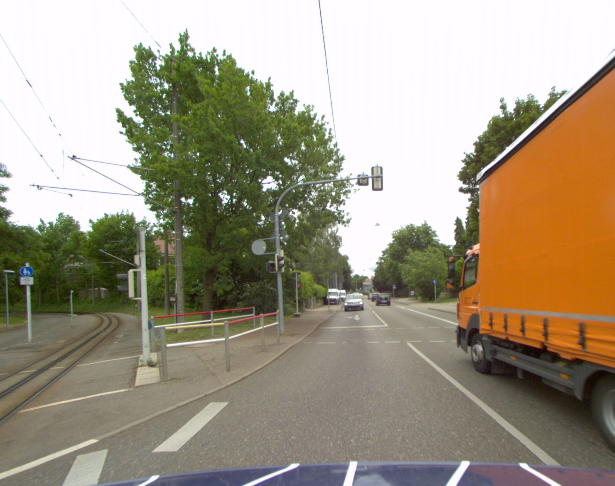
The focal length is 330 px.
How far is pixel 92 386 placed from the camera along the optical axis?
22.2 ft

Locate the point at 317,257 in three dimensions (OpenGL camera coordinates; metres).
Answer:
(2.18, -2.36, -54.76)

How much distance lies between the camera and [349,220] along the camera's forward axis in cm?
1751

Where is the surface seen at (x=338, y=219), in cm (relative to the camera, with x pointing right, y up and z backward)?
(177, 115, -1730)

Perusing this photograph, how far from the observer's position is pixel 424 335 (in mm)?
11115

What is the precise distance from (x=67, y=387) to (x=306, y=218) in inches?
393

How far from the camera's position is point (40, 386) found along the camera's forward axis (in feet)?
24.3

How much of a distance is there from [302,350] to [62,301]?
235 ft

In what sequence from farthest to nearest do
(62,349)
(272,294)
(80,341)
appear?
(272,294)
(80,341)
(62,349)

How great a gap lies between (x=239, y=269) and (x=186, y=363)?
1971 cm

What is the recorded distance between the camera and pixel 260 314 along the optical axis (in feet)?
77.1

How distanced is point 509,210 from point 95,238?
52134 millimetres

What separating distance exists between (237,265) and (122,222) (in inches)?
1046

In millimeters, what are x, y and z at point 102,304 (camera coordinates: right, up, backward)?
(-30667, -9715, -54927)

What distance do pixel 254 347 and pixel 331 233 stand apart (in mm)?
48080

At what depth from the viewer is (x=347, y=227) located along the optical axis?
56.2ft

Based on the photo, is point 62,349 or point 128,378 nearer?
point 128,378

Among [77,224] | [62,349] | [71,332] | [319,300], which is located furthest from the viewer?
[77,224]

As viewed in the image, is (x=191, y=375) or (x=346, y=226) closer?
(x=191, y=375)

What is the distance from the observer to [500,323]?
4718 mm

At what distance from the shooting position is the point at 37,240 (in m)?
29.3

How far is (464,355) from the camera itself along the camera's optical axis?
7467 millimetres

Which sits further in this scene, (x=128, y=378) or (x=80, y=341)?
(x=80, y=341)
